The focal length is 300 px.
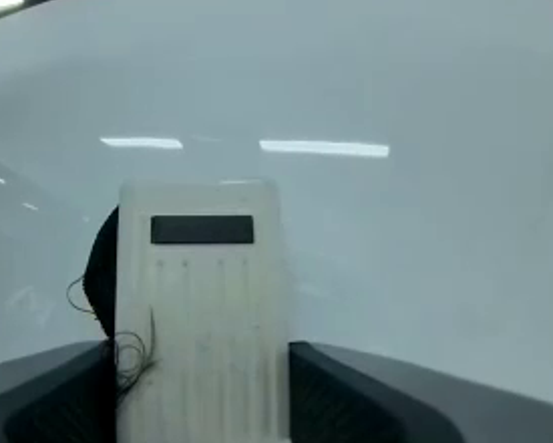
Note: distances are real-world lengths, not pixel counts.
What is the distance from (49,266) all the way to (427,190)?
0.719ft

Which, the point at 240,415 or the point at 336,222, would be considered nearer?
the point at 240,415

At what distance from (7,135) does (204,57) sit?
18.8 centimetres

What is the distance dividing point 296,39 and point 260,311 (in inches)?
6.83

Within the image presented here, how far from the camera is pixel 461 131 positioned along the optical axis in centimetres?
15.7

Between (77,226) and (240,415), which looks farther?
(77,226)

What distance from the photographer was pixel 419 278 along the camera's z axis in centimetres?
14.0

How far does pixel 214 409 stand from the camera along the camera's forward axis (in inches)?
3.17

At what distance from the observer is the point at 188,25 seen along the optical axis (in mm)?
198

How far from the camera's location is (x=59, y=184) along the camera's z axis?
0.557 ft

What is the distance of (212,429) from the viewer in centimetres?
7.9

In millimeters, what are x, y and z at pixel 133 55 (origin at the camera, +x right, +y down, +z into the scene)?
(-105, -129, 196)

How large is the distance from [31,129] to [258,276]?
0.763 ft

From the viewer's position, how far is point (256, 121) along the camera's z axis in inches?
6.62

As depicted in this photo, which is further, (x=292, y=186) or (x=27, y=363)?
(x=292, y=186)

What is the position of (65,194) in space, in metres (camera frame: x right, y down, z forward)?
(-0.138, -0.017, 0.167)

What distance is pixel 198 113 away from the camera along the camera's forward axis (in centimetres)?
17.3

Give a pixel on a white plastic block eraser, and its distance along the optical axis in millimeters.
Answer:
[198, 347], 81 millimeters
